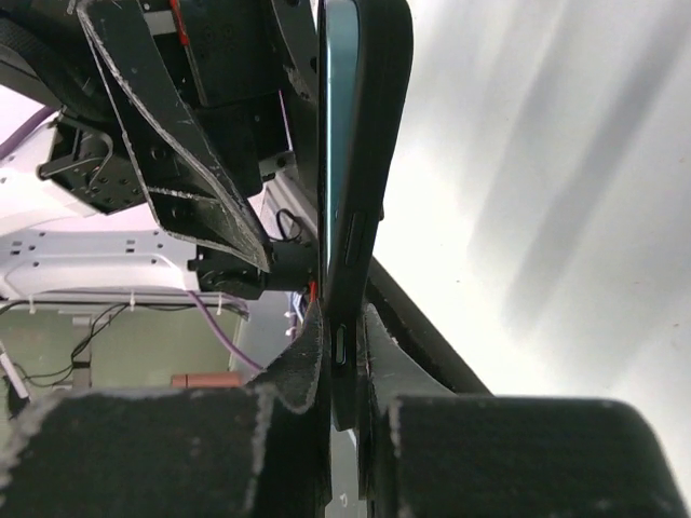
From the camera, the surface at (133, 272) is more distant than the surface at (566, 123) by two hundred fifteen millimetres.
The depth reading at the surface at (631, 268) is one hundred ninety-six millimetres.
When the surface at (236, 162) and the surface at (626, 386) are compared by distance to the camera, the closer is the surface at (626, 386).
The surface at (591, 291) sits two hundred fourteen millimetres from the camera.
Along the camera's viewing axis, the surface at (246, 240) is one hundred seventy-four millimetres out.
